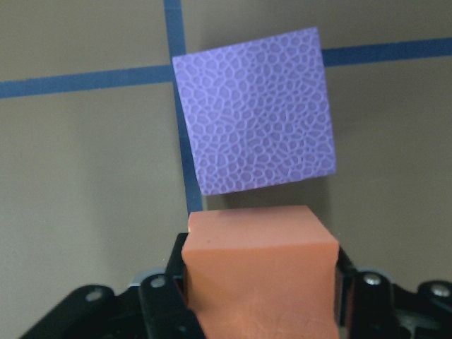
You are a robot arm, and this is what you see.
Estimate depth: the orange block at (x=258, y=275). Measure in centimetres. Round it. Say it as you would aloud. thirteen centimetres
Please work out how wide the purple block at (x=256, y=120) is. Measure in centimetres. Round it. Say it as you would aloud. six centimetres
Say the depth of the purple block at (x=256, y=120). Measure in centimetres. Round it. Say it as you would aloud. fourteen centimetres
